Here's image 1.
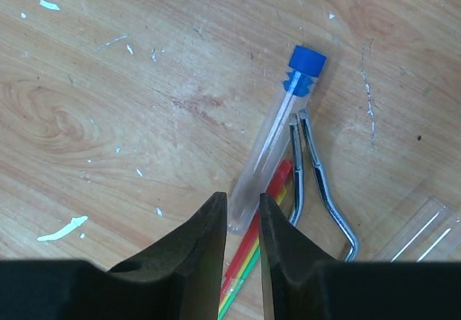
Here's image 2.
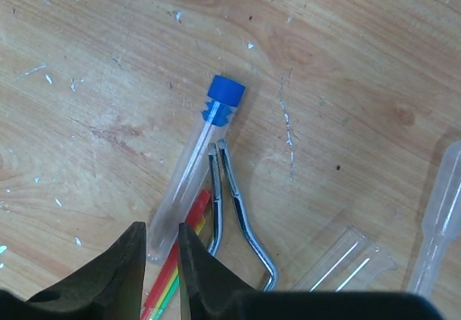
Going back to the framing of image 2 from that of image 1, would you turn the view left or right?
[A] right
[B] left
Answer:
[A] right
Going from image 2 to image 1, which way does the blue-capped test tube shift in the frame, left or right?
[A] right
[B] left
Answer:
[A] right
